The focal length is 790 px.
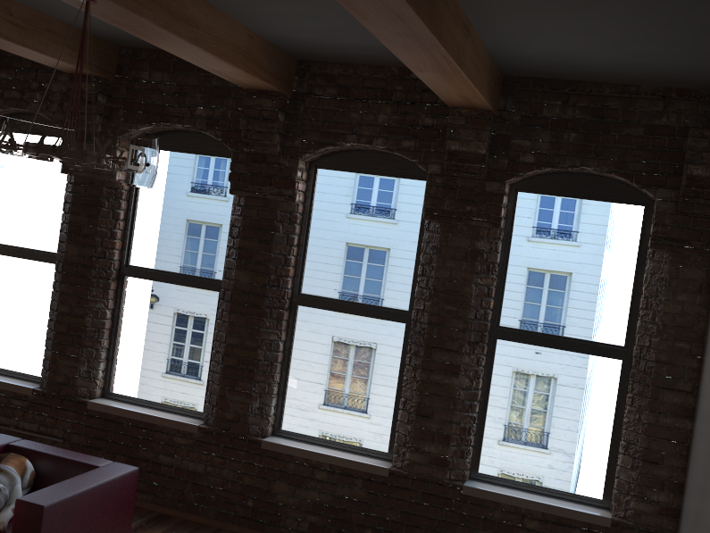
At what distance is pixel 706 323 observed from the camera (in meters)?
4.74

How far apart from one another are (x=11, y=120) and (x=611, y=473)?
4.03 m

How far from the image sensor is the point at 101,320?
20.4 feet

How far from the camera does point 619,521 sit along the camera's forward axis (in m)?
4.90

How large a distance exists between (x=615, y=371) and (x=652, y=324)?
41 centimetres

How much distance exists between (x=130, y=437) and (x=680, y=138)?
173 inches

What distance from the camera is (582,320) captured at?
5161 millimetres

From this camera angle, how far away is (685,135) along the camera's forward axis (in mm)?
4740

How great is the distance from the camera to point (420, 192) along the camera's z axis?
552 cm

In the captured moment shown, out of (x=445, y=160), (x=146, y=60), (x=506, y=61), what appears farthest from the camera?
(x=146, y=60)

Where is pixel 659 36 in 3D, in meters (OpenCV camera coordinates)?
(1.48, -1.12, 3.77)

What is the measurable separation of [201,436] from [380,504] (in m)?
1.42

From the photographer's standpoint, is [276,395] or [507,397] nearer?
[507,397]

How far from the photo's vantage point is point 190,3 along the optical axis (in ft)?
13.9

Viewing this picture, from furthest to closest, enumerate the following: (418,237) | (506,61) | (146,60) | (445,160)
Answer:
(146,60)
(418,237)
(445,160)
(506,61)

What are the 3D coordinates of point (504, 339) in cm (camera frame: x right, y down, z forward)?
(100, 49, 530)

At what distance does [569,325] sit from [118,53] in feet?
12.7

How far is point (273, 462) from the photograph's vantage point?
5659 mm

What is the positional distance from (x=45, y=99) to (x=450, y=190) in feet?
10.9

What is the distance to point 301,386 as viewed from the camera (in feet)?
19.0

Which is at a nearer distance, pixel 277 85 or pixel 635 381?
pixel 635 381

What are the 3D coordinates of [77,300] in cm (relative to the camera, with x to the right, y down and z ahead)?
(-213, 26, 620)

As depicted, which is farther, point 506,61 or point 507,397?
point 507,397
